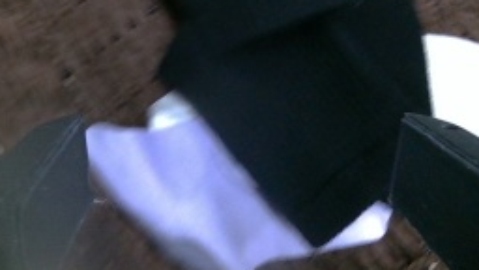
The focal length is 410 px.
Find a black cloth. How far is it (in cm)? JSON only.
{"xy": [292, 60], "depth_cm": 17.2}
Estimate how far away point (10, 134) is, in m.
0.129
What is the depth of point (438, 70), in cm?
20.2
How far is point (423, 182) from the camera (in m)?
0.083
